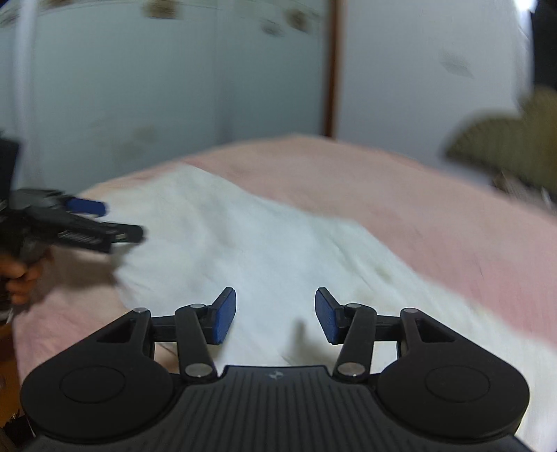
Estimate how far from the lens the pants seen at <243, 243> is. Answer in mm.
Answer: Roughly 292 millimeters.
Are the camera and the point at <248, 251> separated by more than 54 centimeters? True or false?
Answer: false
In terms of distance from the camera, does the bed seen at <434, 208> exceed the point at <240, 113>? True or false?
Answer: false
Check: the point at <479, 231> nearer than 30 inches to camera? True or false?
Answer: true
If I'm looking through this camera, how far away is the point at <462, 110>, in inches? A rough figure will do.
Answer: The camera is 41 inches from the point at <462, 110>.
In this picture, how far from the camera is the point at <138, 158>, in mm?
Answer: The depth is 869 millimeters.
